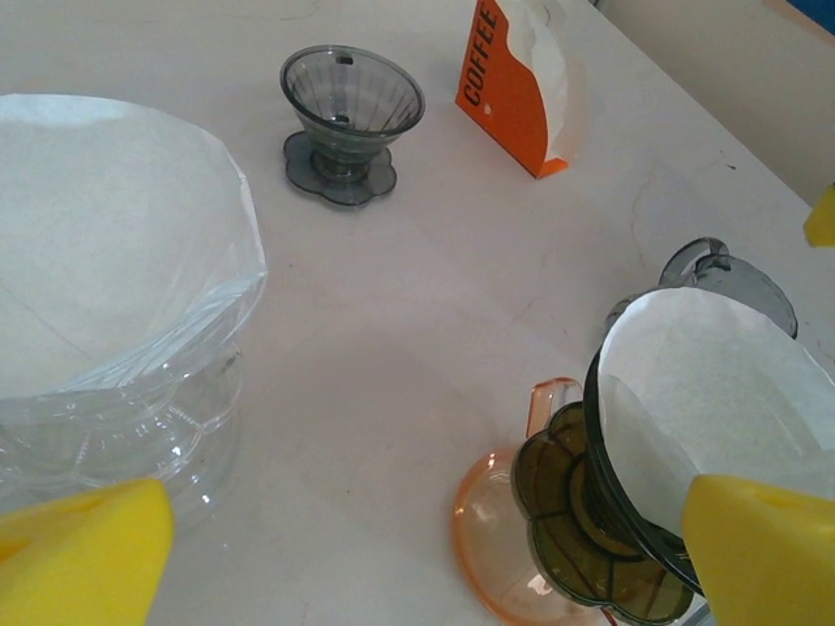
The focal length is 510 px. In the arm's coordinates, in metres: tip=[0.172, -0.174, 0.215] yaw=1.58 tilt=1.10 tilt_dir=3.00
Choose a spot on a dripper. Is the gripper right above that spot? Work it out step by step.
Dripper: at (574, 489)
Where the gripper would land: (315, 616)
Gap right in the picture ≈ 0.099 m
Gap up in the picture ≈ 0.042 m
Picture right, in the arm's axes = (cos(yaw), sin(yaw)) = (cos(1.58), sin(1.58)) = (-0.009, 1.000)
Picture up, in the arm's axes = (-sin(yaw), cos(yaw)) = (-1.000, -0.009)
Move = gap right * picture right + gap up * picture up = 0.099 * (-0.009, 1.000) + 0.042 * (-1.000, -0.009) = (-0.043, 0.099) m
Target = tip + move = (0.172, -0.174) + (-0.043, 0.099) = (0.129, -0.075) m
Length of the move = sqrt((-0.043)^2 + 0.099^2) = 0.108 m
Lined up (within 0.02 m)? 0.108 >= 0.02, so no
